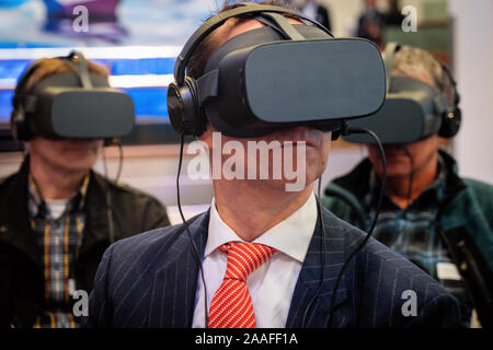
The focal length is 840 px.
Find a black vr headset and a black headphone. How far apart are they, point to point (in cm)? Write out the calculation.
Black vr headset: at (275, 78), depth ≈ 96.8 cm
Black headphone: at (450, 109), depth ≈ 134.7 cm
Difference across the image ≈ 29.4 cm
Depth difference = 134.7 − 96.8 = 37.9 cm
Distance = √(difference across the image² + depth difference²) = √(29.4² + 37.9²) = 48.0 cm
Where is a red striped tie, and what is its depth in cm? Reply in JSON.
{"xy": [236, 286], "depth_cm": 110.6}
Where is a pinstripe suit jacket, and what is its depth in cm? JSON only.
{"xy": [174, 278], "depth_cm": 114.4}
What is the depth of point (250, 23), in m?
1.094
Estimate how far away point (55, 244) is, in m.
1.290
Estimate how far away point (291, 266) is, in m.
1.120
